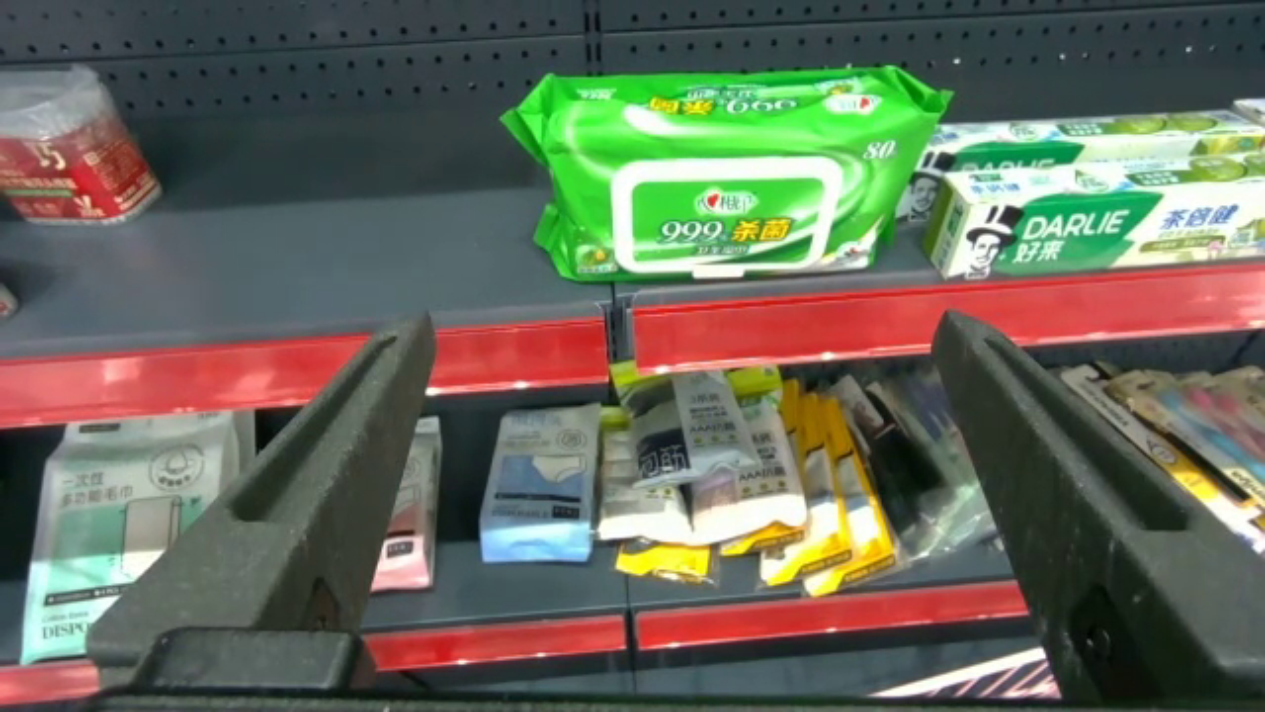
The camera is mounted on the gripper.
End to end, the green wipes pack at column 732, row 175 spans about 15.4 centimetres.
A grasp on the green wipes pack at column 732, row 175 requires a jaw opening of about 9.2 centimetres.
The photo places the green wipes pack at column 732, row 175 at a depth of 27.1 centimetres.
